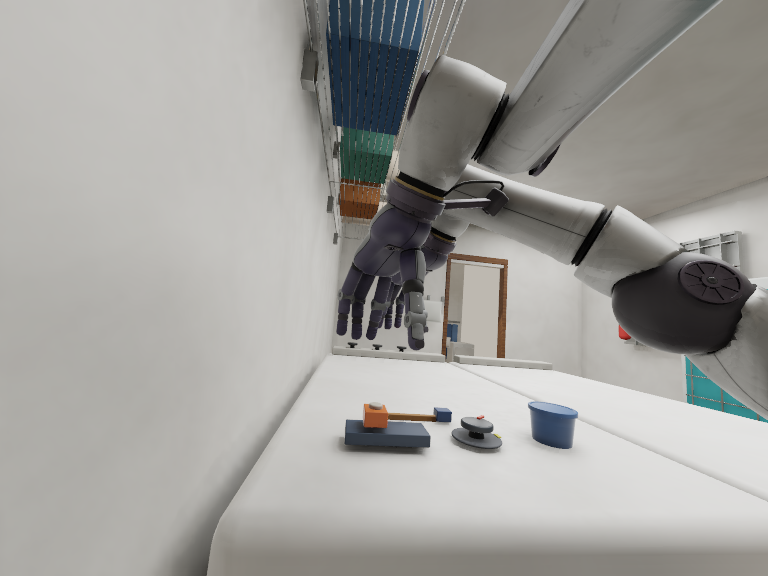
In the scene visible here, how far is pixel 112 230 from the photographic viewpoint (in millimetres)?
218

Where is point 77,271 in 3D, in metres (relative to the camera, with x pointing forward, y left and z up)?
(0.194, 0.208, 0.011)

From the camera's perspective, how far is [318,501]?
0.368m

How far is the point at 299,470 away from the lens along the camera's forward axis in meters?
0.438

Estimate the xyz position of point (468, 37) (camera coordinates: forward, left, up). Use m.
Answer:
(1.494, -0.442, 1.311)

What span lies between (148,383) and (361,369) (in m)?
1.174

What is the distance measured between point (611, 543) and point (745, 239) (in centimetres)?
370.8

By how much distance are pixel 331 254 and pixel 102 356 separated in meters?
2.101

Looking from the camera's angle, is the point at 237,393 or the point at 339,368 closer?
the point at 237,393

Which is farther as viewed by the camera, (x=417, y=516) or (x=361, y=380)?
(x=361, y=380)

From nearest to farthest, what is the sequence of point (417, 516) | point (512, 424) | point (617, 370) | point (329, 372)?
1. point (417, 516)
2. point (512, 424)
3. point (329, 372)
4. point (617, 370)

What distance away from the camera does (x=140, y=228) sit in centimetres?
24.6

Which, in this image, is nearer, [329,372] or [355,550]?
[355,550]

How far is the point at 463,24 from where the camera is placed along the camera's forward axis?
1433mm

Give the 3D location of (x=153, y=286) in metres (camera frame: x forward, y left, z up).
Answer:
(0.269, 0.217, 0.001)

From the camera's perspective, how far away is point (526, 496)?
42.0cm

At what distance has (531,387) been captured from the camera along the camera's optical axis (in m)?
1.310

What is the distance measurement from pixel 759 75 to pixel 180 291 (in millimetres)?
2850

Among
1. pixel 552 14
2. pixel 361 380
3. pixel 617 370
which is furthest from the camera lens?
pixel 617 370

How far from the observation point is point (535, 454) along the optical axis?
57.2cm

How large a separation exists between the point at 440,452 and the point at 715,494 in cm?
44.9

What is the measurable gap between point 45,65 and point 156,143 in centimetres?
9.3

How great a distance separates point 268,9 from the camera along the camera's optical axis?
48.2 centimetres
